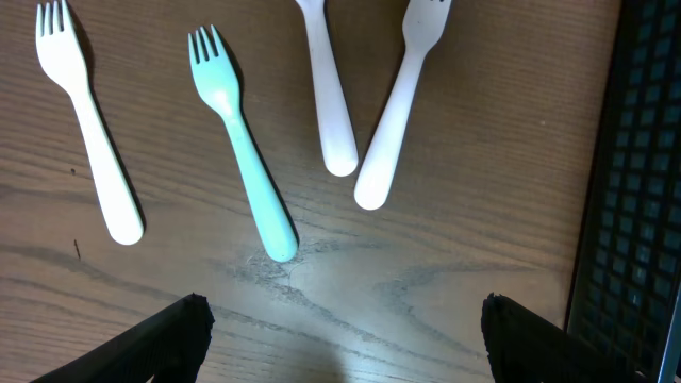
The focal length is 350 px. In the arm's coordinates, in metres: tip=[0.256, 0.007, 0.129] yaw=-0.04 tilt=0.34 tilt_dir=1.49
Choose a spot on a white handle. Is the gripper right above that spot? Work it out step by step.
White handle: at (377, 173)
Where the gripper would land: (338, 216)
Gap right in the picture ≈ 0.025 m
Gap up in the picture ≈ 0.030 m
Picture right, in the arm's axes = (cos(yaw), sin(yaw)) = (cos(-0.04), sin(-0.04)) = (0.999, -0.040)
Picture up, in the arm's axes = (-sin(yaw), cos(yaw)) = (0.040, 0.999)
Move = gap right × picture right + gap up × picture up = 0.025 × (0.999, -0.040) + 0.030 × (0.040, 0.999) = (0.026, 0.029) m
Goal = tip + move = (0.256, 0.007) + (0.026, 0.029) = (0.282, 0.036) m
Distance to move = √(0.026² + 0.029²) = 0.039 m
Lined up (within 0.02 m)? 0.039 ≥ 0.02, so no
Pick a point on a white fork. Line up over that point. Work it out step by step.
White fork: at (60, 54)
Where the gripper would land: (338, 216)
Gap right in the picture ≈ -0.173 m
Gap up in the picture ≈ 0.103 m
Picture right, in the arm's axes = (cos(yaw), sin(yaw)) = (cos(-0.04), sin(-0.04)) = (0.999, -0.040)
Picture up, in the arm's axes = (-sin(yaw), cos(yaw)) = (0.040, 0.999)
Move = gap right × picture right + gap up × picture up = -0.173 × (0.999, -0.040) + 0.103 × (0.040, 0.999) = (-0.169, 0.110) m
Goal = tip + move = (0.256, 0.007) + (-0.169, 0.110) = (0.087, 0.117) m
Distance to move = √((-0.169)² + 0.110²) = 0.202 m
Lined up to begin with (within 0.02 m)? 0.202 ≥ 0.02, so no
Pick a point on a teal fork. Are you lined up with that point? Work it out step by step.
Teal fork: at (216, 81)
Where the gripper would land: (338, 216)
Gap right in the picture ≈ -0.077 m
Gap up in the picture ≈ 0.087 m
Picture right, in the arm's axes = (cos(yaw), sin(yaw)) = (cos(-0.04), sin(-0.04)) = (0.999, -0.040)
Picture up, in the arm's axes = (-sin(yaw), cos(yaw)) = (0.040, 0.999)
Move = gap right × picture right + gap up × picture up = -0.077 × (0.999, -0.040) + 0.087 × (0.040, 0.999) = (-0.073, 0.090) m
Goal = tip + move = (0.256, 0.007) + (-0.073, 0.090) = (0.183, 0.097) m
Distance to move = √((-0.073)² + 0.090²) = 0.116 m
Lined up (within 0.02 m)? 0.116 ≥ 0.02, so no
